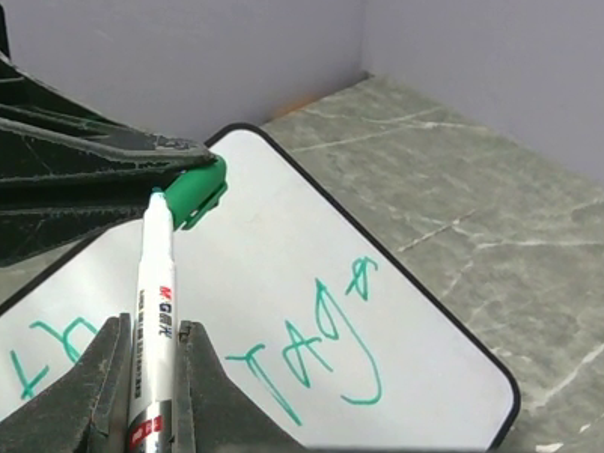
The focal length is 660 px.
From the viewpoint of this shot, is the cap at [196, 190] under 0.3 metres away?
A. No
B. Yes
B. Yes
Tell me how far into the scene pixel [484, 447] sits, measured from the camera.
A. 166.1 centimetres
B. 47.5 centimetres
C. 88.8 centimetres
B. 47.5 centimetres
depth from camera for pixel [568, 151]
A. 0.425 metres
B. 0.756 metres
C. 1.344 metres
B. 0.756 metres
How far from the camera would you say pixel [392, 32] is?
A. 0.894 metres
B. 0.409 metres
A. 0.894 metres
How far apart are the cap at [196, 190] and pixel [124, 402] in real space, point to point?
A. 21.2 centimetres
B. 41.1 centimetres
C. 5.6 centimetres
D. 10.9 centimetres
D. 10.9 centimetres
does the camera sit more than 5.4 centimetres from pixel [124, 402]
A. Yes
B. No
A. Yes
